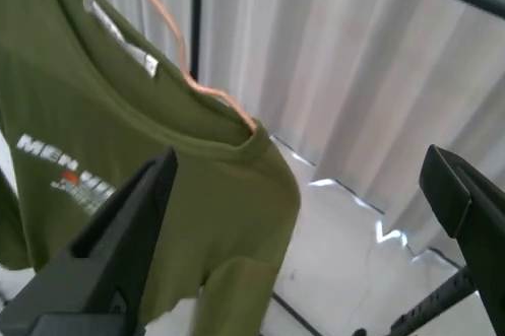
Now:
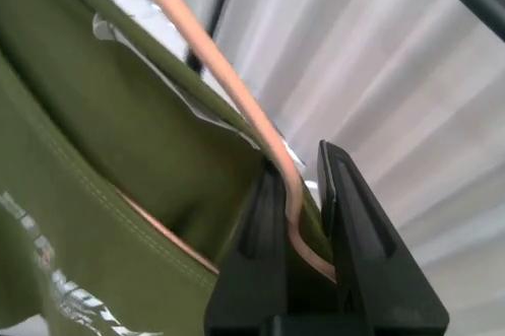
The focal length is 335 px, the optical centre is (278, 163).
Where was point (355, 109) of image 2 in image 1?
[344, 98]
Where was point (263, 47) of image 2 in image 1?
[249, 70]
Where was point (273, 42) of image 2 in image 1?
[257, 63]
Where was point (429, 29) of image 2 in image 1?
[384, 8]
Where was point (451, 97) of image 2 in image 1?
[423, 59]
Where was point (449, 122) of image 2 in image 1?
[429, 81]
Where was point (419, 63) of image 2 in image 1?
[386, 39]
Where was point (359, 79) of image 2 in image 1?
[339, 71]
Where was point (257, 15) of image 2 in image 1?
[237, 45]
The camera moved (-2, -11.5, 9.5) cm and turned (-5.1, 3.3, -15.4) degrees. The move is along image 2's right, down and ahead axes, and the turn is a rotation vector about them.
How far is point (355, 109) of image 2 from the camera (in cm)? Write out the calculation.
Match in image 1: (344, 98)
Lens distortion: small
Corrected for the turn = (344, 98) rotated by (5.1, -3.3, 15.4) degrees = (344, 85)
Disparity in y = 85 - 109 = -24 px
Pixels from centre = 85 - 163 = -78 px
Depth = (focal length · move down - pixels from centre · move ahead) / disparity = (335 · (-11.5) - (-78) · 9.5) / (-24) = (-3852.5 - (-741)) / (-24) = -3111.5 / (-24) = 129.6 cm
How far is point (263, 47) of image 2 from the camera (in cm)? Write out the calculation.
Match in image 1: (249, 70)
Lens distortion: small
Corrected for the turn = (249, 70) rotated by (5.1, -3.3, 15.4) degrees = (259, 30)
Disparity in y = 30 - 47 = -17 px
Pixels from centre = 30 - 163 = -133 px
Depth = (focal length · move down - pixels from centre · move ahead) / disparity = (335 · (-11.5) - (-133) · 9.5) / (-17) = (-3852.5 - (-1263.5)) / (-17) = -2589 / (-17) = 152.3 cm
